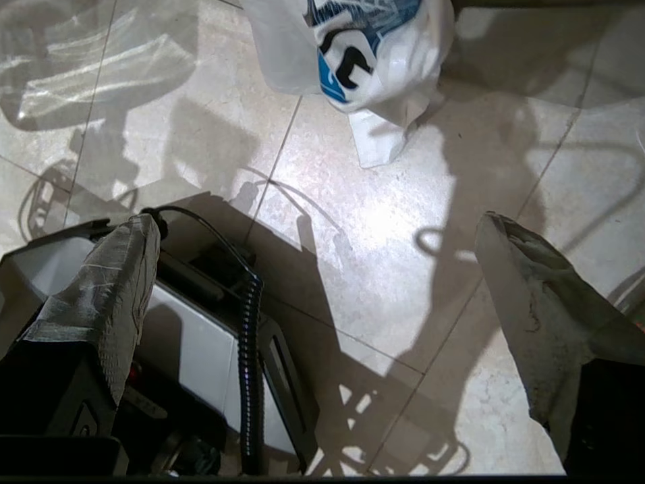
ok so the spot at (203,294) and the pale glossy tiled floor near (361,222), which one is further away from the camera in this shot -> The pale glossy tiled floor near (361,222).
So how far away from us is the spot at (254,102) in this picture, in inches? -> Roughly 26.0 in.
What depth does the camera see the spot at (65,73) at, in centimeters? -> Roughly 70.0 cm.
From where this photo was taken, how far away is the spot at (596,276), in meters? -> Roughly 0.608 m.
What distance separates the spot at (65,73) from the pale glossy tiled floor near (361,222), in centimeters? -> Roughly 55.2 cm.
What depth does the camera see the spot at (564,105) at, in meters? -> Roughly 0.566 m.
